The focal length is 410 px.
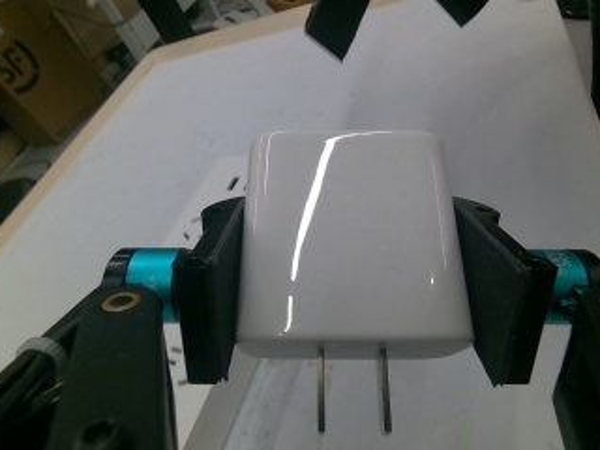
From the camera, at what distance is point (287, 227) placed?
0.09 meters

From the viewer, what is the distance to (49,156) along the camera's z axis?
2442 mm

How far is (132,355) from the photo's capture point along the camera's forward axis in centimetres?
5.8

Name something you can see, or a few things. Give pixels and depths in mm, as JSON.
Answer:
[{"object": "charger", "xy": [349, 244], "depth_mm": 90}]

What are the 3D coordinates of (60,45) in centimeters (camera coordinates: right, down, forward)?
(-150.0, -112.6, 255.4)

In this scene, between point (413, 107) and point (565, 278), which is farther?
point (413, 107)

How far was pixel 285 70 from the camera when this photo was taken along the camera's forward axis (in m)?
0.44

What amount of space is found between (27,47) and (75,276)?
272.0 cm

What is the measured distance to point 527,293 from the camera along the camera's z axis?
69 millimetres

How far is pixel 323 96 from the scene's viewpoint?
37.4 cm

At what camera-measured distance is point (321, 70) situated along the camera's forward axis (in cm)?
40.9

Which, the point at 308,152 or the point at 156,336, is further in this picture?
the point at 308,152

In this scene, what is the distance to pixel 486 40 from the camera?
34.2 cm

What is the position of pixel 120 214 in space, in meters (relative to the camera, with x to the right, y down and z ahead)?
(-0.161, -0.009, 0.367)

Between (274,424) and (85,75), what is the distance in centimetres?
306.6

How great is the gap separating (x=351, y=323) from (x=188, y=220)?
21.2 cm

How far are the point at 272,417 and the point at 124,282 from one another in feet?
0.47

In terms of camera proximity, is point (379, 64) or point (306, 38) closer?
point (379, 64)
